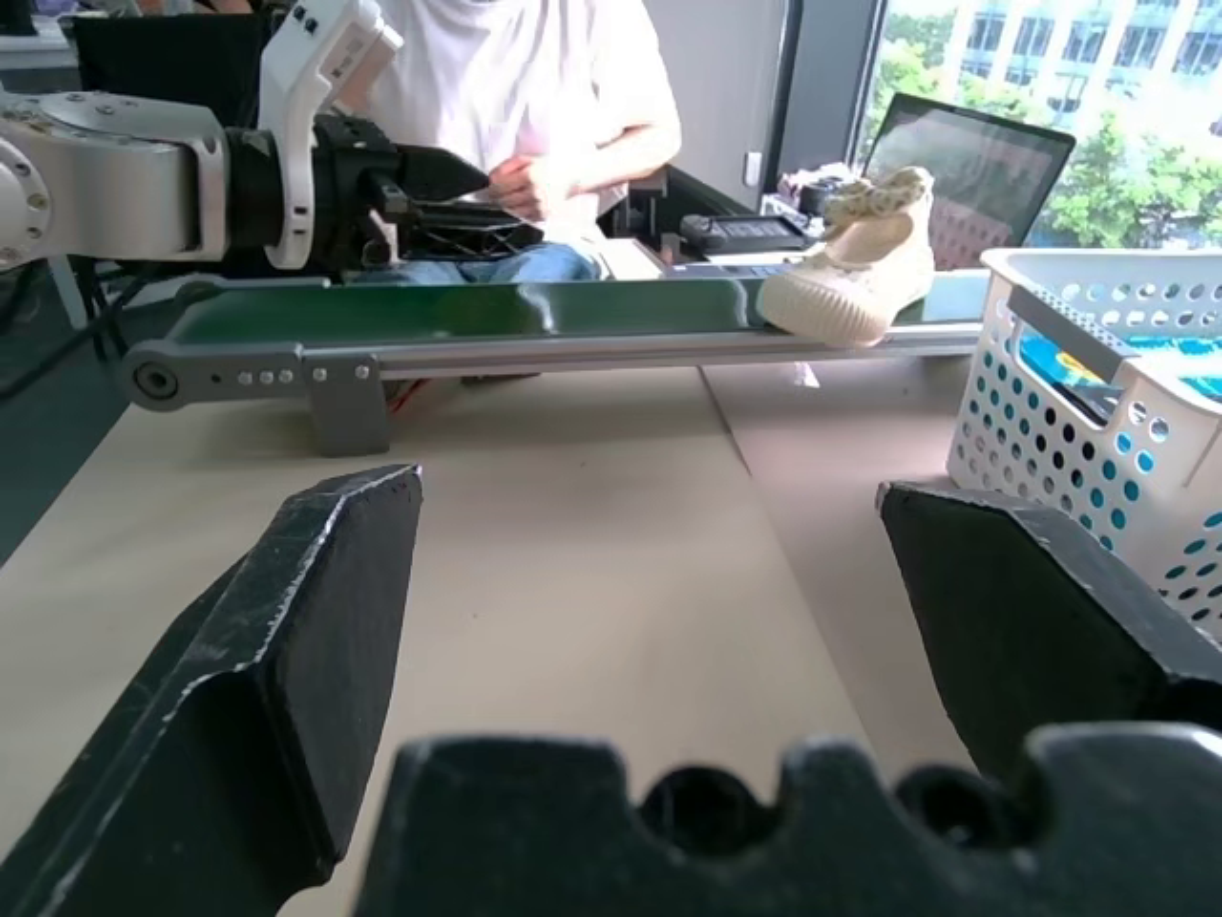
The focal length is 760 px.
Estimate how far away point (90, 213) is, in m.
0.299
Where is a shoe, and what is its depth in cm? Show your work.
Location: (842, 297)
Opposite edges: (802, 335), (930, 196)
Size in the image = √((930 − 802)² + (335 − 196)²) = 189 px
Real size ≈ 10.0 cm
Distance from the camera = focal length × real size ÷ size in the image = 760 × 10.0 ÷ 189 = 40.2 cm
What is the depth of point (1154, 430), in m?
0.287
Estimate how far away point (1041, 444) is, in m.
0.364
